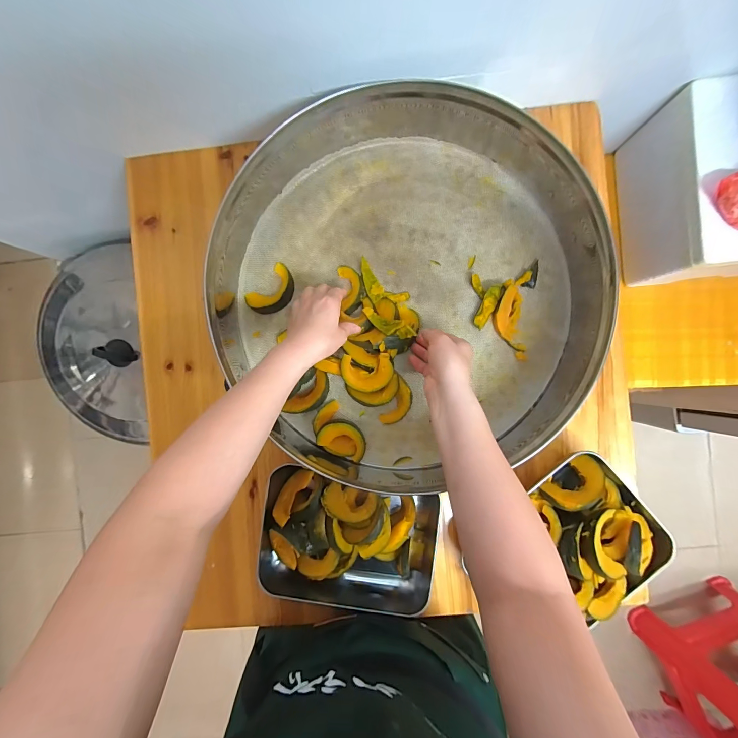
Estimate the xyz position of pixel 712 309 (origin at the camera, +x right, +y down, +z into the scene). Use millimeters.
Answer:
(688, -119, 662)

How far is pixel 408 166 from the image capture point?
0.51m

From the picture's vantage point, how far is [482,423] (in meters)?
0.35

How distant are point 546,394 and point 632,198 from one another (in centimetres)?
45.2

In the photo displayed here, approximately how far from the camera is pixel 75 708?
171 mm

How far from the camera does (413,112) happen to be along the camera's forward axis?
0.48 meters

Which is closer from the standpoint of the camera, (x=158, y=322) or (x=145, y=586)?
(x=145, y=586)

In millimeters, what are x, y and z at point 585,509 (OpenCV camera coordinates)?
(292, 189, 446)

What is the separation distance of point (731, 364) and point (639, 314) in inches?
7.36

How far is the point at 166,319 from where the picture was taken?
1.754 feet

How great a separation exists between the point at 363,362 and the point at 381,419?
0.313ft

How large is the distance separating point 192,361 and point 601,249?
0.60 meters

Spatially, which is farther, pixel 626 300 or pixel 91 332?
pixel 91 332

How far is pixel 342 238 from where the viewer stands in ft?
1.68

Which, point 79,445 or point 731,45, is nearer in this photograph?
point 731,45

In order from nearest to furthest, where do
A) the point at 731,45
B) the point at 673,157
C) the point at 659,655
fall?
the point at 731,45 < the point at 673,157 < the point at 659,655

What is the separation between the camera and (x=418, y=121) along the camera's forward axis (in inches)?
19.10

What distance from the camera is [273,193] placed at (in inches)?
20.31

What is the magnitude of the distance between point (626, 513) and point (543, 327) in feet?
0.91

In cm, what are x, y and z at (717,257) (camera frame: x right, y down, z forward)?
(52.6, -16.8, 49.9)

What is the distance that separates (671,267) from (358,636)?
0.74 metres

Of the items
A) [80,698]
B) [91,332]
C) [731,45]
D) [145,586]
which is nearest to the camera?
[80,698]

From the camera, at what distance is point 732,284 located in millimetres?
656
